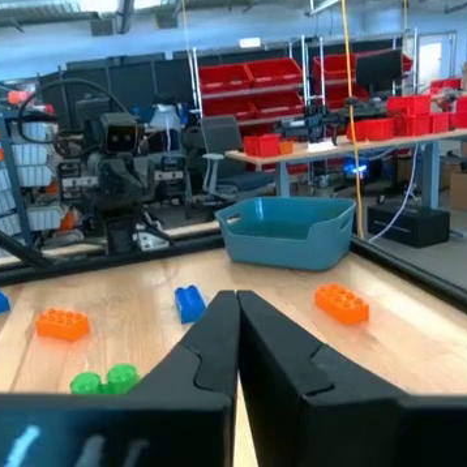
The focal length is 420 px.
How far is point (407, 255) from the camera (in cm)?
277.8
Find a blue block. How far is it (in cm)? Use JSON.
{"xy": [189, 303], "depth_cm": 52.1}
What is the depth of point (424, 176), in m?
3.109
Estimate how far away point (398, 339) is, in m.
0.428
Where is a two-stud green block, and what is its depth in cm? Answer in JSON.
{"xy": [89, 384], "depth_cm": 36.1}
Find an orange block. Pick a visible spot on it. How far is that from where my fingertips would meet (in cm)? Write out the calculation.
Where the fingertips would meet: at (234, 306), depth ≈ 10.9 cm
Orange block: at (338, 301), depth ≈ 48.1 cm
Ahead = object depth - fingertip depth = 48.1 - 10.9 = 37.2 cm
Right of the fingertips ≈ 15.5 cm
Down from the fingertips ≈ 5.8 cm
Straight-line distance = √(ahead² + right² + down²) = √(37.2² + 15.5² + 5.8²) = 40.7 cm
